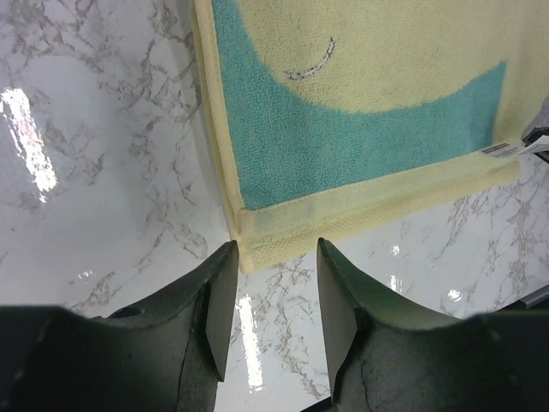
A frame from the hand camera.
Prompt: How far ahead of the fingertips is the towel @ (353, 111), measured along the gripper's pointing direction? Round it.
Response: 8 centimeters

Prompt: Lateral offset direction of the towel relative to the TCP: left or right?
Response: right

